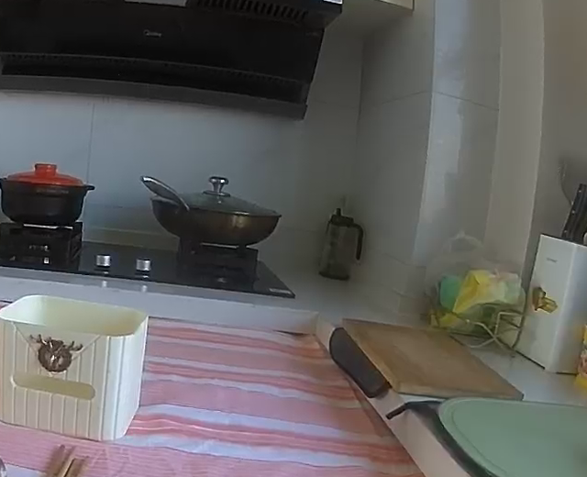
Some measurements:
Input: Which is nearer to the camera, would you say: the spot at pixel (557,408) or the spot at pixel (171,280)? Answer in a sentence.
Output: Comparing how far the spot at pixel (557,408) and the spot at pixel (171,280) are from the camera, the nearer is the spot at pixel (557,408).
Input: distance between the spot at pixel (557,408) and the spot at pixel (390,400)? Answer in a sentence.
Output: As the crow flies, the spot at pixel (557,408) to the spot at pixel (390,400) is 10.8 inches.
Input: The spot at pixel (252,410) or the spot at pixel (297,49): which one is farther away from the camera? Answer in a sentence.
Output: For the spot at pixel (252,410) versus the spot at pixel (297,49), the deeper object is the spot at pixel (297,49).
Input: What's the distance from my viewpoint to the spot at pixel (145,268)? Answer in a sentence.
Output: From the lens, the spot at pixel (145,268) is about 47.1 inches away.
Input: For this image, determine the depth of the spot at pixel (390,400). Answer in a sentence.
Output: The camera depth at the spot at pixel (390,400) is 29.4 inches.
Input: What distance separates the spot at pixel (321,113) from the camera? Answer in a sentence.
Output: The camera is separated from the spot at pixel (321,113) by 66.7 inches.
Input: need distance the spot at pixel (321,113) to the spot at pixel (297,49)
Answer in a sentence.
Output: The estimated distance from the spot at pixel (297,49) to the spot at pixel (321,113) is 10.3 inches.
